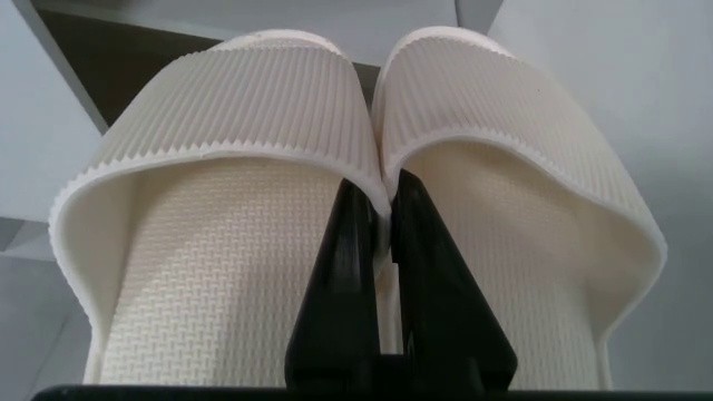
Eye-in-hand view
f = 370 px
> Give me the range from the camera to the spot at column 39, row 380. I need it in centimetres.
It's about 39.1 centimetres away.
